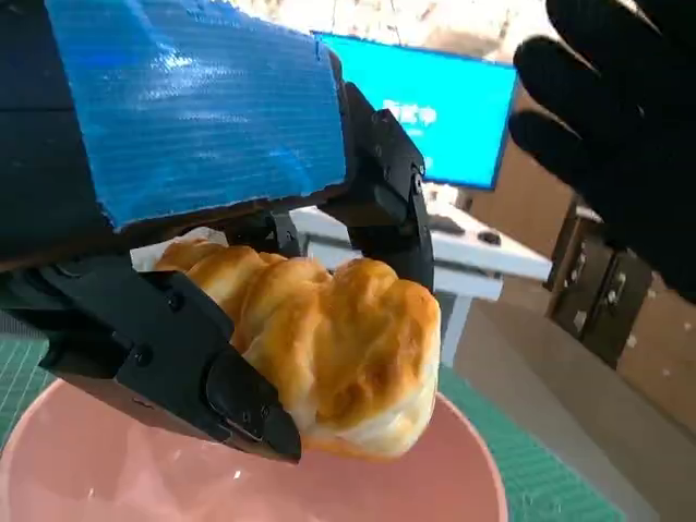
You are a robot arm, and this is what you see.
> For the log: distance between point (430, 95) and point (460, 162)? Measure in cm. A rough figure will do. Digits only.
21
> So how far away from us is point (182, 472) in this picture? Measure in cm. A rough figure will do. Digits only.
23
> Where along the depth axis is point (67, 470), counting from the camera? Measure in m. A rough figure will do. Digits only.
0.17
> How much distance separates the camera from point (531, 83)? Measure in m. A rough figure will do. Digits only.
0.18
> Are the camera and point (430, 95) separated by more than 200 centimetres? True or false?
False
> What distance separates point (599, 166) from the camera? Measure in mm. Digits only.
181
